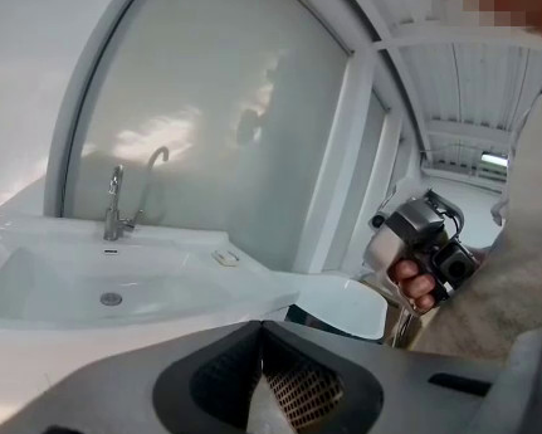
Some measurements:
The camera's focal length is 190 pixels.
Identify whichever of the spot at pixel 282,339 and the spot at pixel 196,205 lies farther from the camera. the spot at pixel 196,205
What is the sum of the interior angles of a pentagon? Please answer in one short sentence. The interior angles of a pentagon sum to 540 degrees.
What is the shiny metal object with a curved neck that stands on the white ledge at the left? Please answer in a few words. A faucet
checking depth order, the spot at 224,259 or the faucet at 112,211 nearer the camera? the faucet
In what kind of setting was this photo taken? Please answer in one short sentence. The photo was taken indoors in a white washing area.
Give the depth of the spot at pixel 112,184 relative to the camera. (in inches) 16.3 in
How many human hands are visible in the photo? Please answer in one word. One
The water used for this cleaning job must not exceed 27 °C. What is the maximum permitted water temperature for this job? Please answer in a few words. 27 °C
